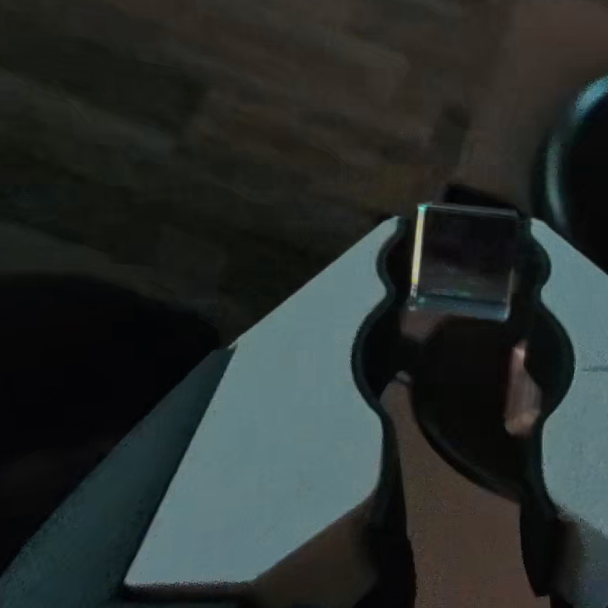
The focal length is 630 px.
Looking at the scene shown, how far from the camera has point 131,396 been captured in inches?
33.14

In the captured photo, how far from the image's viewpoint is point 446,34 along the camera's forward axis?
1.566 metres

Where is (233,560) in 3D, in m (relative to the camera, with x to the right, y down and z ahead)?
(-0.006, 0.027, 0.071)

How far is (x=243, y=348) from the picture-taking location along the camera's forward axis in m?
0.102

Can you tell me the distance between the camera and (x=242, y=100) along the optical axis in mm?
1471

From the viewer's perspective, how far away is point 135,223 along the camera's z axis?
1.351 metres

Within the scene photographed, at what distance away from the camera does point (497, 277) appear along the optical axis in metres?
0.128

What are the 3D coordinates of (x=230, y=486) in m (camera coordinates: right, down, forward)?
(-0.007, 0.021, 0.080)

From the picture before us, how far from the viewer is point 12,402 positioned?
2.217ft

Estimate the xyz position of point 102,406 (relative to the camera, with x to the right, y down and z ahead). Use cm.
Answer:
(-20.9, 11.3, 79.7)

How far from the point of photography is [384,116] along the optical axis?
4.802 ft

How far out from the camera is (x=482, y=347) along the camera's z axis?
28.1 cm
